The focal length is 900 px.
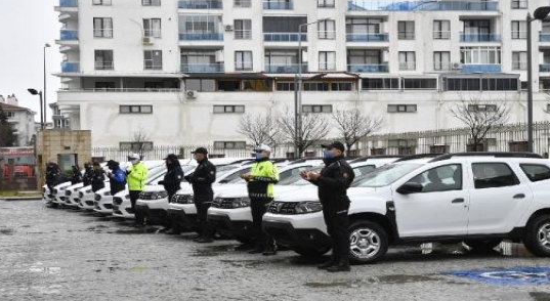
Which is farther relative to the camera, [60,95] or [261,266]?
[60,95]

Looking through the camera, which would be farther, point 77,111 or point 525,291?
point 77,111

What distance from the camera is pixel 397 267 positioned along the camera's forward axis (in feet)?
41.9

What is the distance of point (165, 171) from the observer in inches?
981

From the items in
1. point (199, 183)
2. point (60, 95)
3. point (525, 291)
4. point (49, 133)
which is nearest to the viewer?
point (525, 291)

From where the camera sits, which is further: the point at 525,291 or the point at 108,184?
the point at 108,184

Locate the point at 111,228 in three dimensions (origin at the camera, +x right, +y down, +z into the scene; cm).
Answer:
(-410, 196, 2254)

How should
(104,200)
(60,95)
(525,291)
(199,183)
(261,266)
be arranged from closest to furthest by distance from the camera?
(525,291), (261,266), (199,183), (104,200), (60,95)

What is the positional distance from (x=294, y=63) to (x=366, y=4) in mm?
8289

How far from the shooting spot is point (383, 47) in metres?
76.1

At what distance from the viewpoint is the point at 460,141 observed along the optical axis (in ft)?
122

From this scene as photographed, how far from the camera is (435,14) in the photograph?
76282 mm

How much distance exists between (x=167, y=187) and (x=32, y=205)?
775 inches

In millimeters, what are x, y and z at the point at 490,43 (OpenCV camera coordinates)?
(18485, -9199, 77116)

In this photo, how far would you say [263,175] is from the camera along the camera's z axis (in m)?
14.9

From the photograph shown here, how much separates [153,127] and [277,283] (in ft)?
193

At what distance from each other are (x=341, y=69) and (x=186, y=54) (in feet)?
42.1

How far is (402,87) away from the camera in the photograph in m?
74.3

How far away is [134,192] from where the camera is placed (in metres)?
22.8

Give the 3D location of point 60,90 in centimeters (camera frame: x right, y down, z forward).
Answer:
(-1631, -456, 6889)

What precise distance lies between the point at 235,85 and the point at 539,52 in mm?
26901

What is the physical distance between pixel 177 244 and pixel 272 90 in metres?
54.9

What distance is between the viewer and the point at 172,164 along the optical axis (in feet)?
66.0
